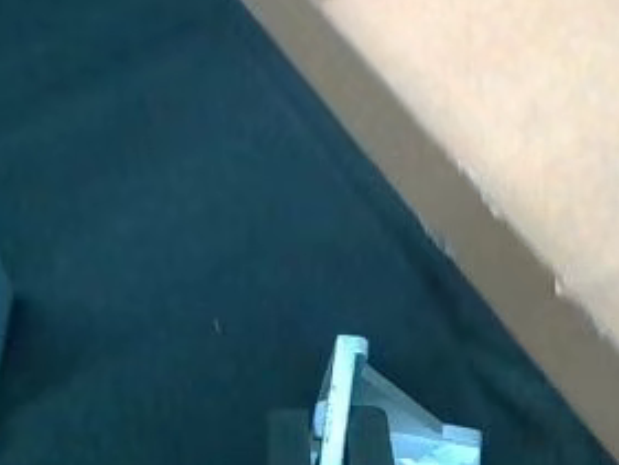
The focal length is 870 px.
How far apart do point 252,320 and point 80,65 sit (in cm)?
10.1

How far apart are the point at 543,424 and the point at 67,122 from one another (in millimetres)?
157

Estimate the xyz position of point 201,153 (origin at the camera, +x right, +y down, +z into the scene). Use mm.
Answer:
(-32, -24, 255)

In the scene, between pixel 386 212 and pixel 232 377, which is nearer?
pixel 232 377

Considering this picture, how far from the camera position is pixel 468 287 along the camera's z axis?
24.1cm

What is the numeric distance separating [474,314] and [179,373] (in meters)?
0.079

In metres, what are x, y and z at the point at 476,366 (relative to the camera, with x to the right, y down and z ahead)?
(0.043, 0.034, 0.231)

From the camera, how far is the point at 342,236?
24.6cm

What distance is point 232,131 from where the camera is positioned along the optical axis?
0.259 meters

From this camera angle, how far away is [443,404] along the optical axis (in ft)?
0.746

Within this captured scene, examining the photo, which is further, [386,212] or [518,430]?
[386,212]

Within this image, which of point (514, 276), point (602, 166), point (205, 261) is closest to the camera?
point (514, 276)

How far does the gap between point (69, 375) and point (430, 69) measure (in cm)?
14.2

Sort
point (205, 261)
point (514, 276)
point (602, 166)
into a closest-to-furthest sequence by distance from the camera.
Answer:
point (514, 276) → point (205, 261) → point (602, 166)

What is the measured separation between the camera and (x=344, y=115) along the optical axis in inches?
10.19

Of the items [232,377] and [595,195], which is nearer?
[232,377]

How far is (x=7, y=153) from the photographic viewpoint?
0.251 metres

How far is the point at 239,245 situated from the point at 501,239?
72 mm

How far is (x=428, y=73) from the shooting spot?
27.3 cm

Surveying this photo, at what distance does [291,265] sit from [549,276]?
0.231ft

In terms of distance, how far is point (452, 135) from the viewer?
0.262 meters

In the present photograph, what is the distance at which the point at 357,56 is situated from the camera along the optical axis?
0.230 meters

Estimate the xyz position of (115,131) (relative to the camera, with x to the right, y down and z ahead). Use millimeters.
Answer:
(-58, -31, 257)
